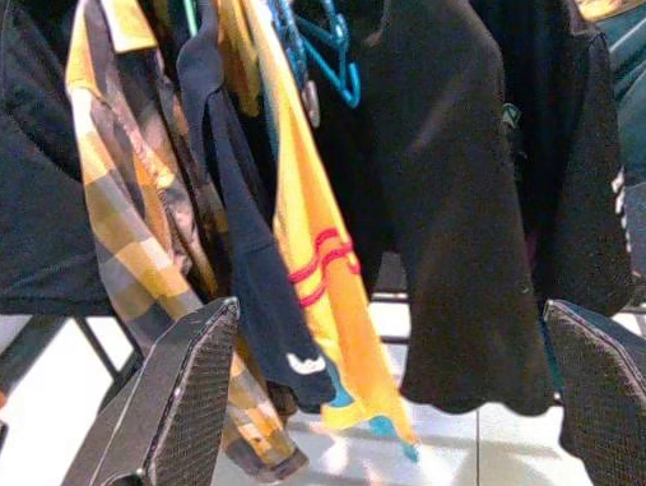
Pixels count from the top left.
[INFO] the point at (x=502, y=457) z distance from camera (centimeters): 84.5
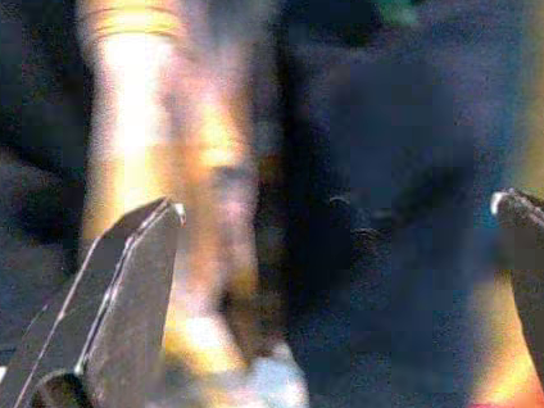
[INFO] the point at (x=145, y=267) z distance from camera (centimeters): 9.2
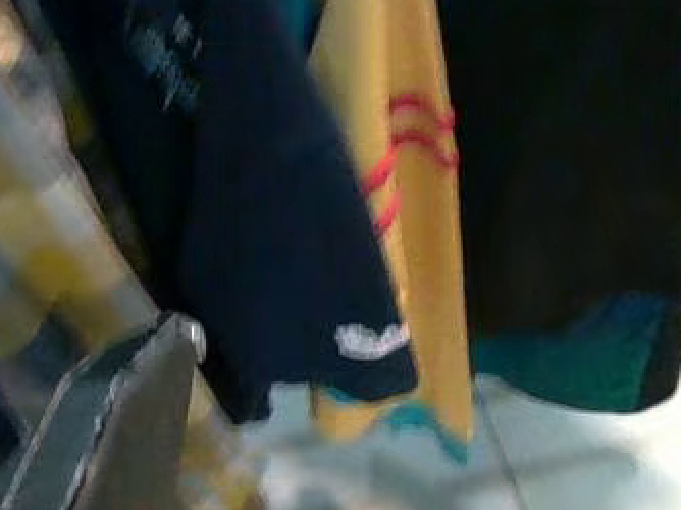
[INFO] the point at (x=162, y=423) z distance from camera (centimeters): 9.7
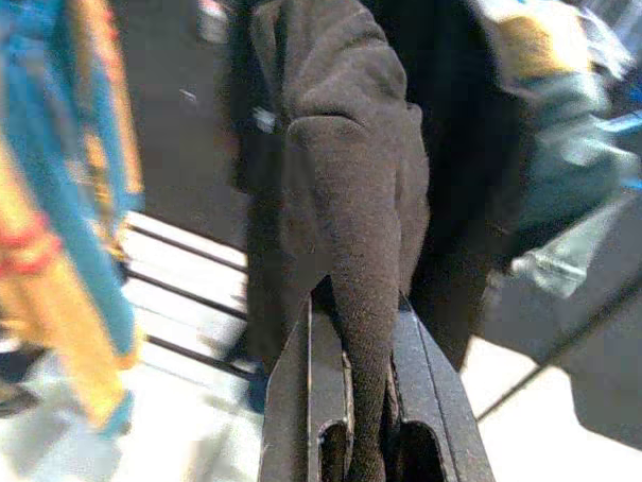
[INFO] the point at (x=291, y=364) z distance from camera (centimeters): 7.1
